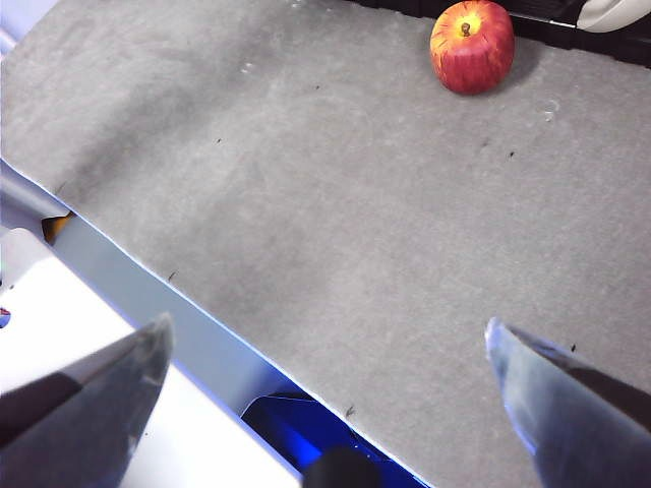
1. When listing objects in order starting from the image's left edge, does the apple come before or after the gripper? Return JSON.
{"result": "after"}
2. Going by the picture, should the apple be shifted right or left to make it less off-centre? Return JSON.
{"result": "left"}
